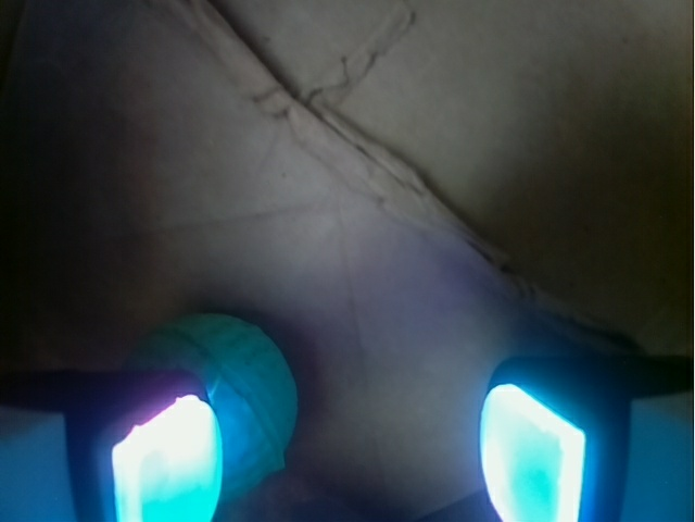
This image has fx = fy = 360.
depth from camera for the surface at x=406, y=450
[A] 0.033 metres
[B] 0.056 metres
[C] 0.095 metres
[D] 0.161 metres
[C]
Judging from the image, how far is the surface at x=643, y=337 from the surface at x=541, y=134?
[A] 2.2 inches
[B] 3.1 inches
[A]
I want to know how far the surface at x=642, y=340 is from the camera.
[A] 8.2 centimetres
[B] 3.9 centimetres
[A]
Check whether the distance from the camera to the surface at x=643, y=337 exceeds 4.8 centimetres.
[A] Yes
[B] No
[A]
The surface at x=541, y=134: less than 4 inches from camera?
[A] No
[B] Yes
[B]
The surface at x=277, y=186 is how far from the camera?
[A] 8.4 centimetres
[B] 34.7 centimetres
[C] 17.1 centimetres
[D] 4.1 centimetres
[A]
